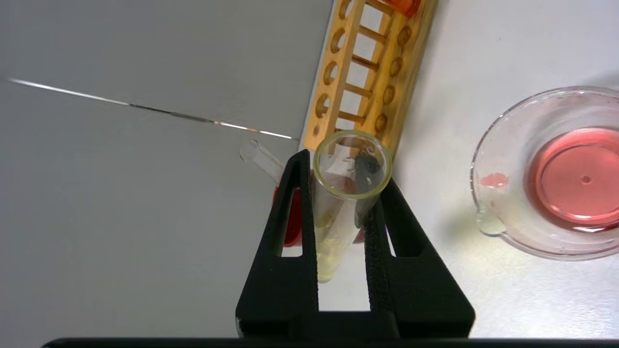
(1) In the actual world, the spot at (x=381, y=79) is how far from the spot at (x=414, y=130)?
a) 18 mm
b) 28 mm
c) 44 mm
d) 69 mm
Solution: d
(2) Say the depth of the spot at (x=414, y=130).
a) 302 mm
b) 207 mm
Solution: a
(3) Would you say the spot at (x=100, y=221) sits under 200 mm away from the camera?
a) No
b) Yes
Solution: a
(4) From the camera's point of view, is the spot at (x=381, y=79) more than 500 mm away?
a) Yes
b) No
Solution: b
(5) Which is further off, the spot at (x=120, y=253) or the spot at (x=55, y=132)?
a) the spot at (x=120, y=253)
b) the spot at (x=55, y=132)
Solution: a
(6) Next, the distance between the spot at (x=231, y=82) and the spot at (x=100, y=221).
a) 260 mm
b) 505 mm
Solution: a
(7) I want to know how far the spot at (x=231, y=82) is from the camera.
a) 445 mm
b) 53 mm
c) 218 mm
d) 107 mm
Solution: a
